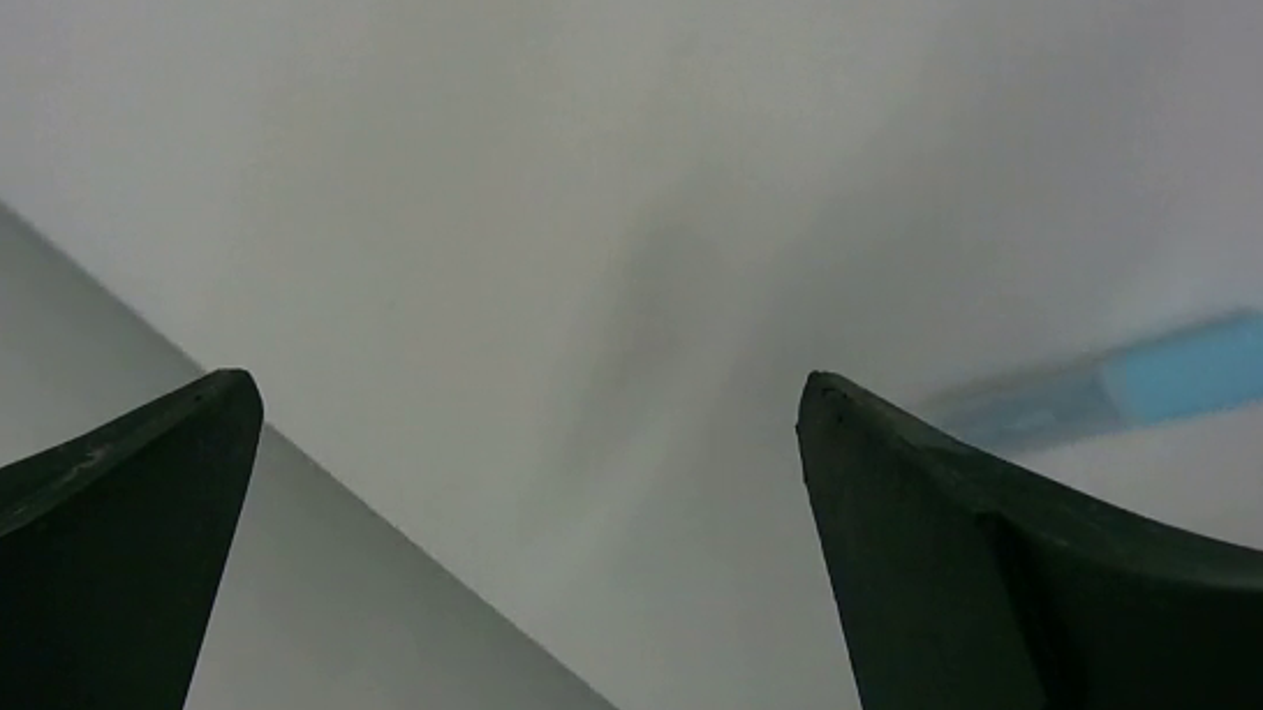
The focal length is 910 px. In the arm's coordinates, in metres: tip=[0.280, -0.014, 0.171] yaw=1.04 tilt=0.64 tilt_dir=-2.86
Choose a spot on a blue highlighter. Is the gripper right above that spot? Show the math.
Blue highlighter: pixel (1224, 364)
Where the gripper would land: (798, 130)
Error right in the image ~ 0.127 m
Error up in the image ~ -0.051 m
Image right, in the arm's axes = (cos(yaw), sin(yaw)) = (cos(1.04), sin(1.04)) = (0.506, 0.862)
Image up, in the arm's axes = (-sin(yaw), cos(yaw)) = (-0.862, 0.506)
Move = error right * image right + error up * image up = 0.127 * (0.506, 0.862) + (-0.051) * (-0.862, 0.506) = (0.108, 0.084) m
New position = tip + move = (0.280, -0.014) + (0.108, 0.084) = (0.388, 0.070) m
Distance to move = sqrt(0.108**2 + 0.084**2) = 0.137 m
Lined up (within 0.02 m)? 0.137 >= 0.02, so no
